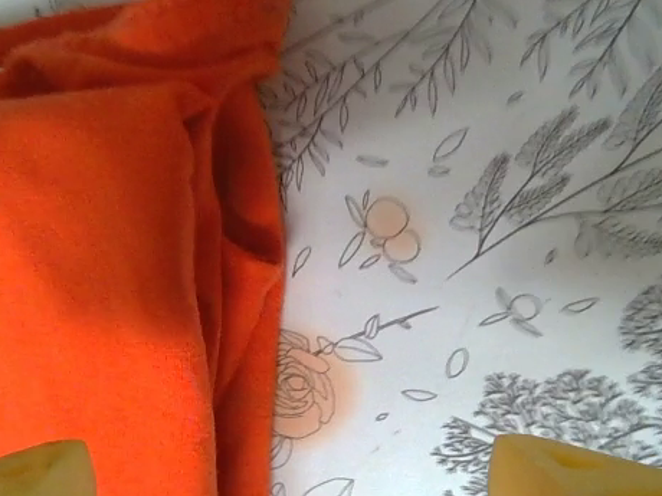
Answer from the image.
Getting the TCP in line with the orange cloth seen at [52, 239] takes two inches left and one inch up.
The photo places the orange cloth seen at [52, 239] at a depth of five inches.
